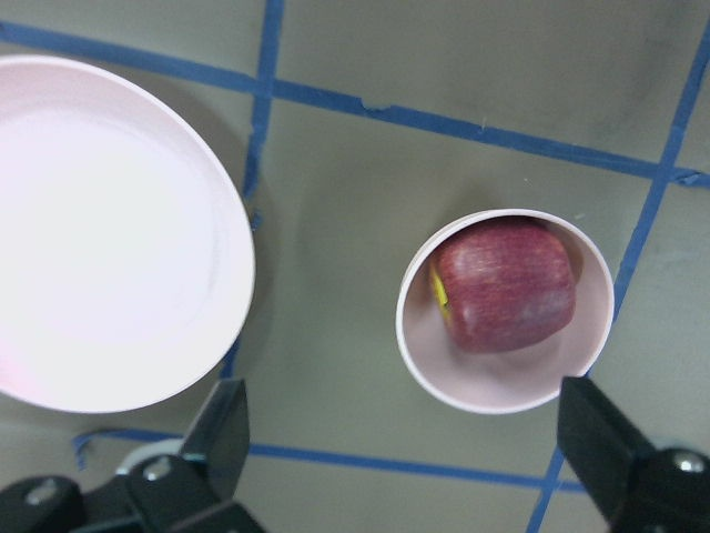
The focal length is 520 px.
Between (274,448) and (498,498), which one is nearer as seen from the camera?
(274,448)

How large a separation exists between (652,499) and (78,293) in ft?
1.019

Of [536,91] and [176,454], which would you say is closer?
[176,454]

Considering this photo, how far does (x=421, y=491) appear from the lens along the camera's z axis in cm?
37.7

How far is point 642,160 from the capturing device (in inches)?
12.29

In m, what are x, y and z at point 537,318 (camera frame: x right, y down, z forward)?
(0.087, 0.027, 0.262)

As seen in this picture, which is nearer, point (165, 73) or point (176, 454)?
point (176, 454)

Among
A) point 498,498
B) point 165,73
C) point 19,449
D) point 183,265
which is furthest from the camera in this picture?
point 498,498

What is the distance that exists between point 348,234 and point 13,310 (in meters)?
0.204

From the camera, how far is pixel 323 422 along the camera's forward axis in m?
0.354

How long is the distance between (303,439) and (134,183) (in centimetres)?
19.8

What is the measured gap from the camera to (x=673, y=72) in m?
0.297

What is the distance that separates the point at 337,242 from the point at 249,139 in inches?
3.09

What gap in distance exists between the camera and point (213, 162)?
266mm

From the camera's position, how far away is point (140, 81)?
0.280 m

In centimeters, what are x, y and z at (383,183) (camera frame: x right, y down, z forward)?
(1.1, -4.8, 30.6)

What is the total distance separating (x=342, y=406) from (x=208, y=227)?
14.9cm

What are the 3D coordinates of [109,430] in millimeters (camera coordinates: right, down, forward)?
(-170, 110, 344)

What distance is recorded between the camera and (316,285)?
1.059 feet

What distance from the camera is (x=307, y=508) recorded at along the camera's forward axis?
1.230 feet

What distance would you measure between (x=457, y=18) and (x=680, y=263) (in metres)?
0.210

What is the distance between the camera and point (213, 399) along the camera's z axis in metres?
0.128

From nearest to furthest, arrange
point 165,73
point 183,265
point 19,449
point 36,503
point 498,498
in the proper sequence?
1. point 36,503
2. point 165,73
3. point 183,265
4. point 19,449
5. point 498,498
